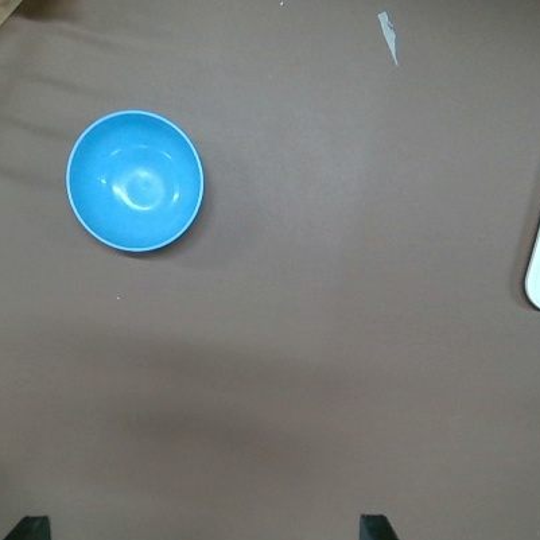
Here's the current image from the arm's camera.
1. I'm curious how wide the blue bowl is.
13.2 cm or so.
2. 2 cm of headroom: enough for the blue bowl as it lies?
No.
